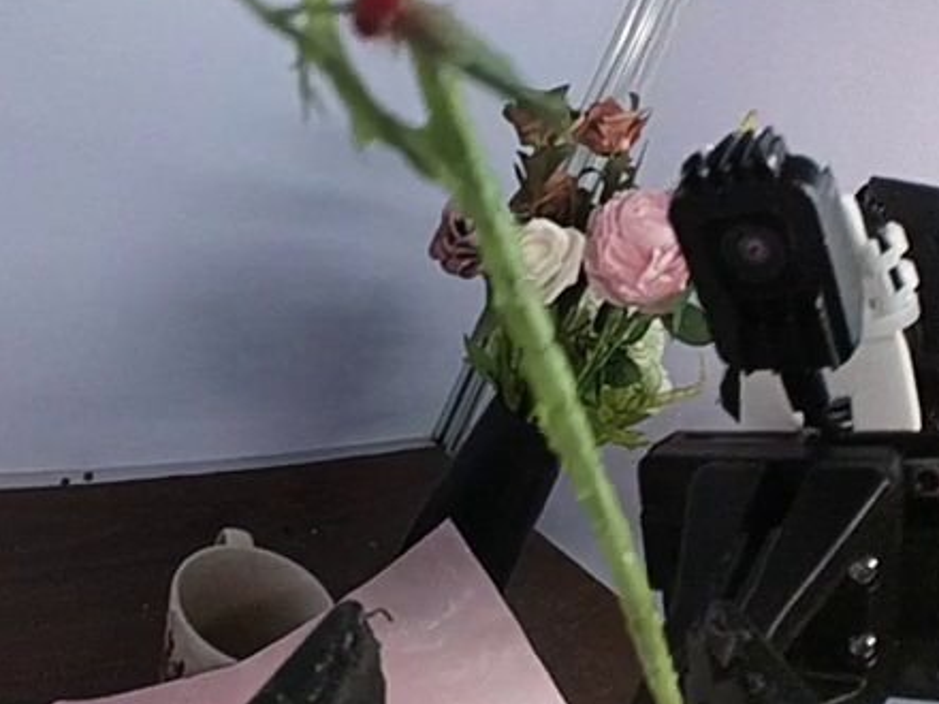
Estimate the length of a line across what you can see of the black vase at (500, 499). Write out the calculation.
Real size ≈ 8.0 cm
Edges: (446, 472), (536, 517)
Size in pixels = sqrt((536 - 446)^2 + (517 - 472)^2) = 101 px
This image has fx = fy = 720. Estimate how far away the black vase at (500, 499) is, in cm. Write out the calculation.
Depth = focal length * real size / size in pixels = 720 * 8.0 / 101 = 57.0 cm
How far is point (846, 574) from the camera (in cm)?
13.7
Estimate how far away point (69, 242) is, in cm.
46.1
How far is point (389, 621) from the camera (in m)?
0.322
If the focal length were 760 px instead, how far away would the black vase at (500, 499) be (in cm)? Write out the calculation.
Depth = focal length * real size / size in pixels = 760 * 8.0 / 101 = 60.2 cm
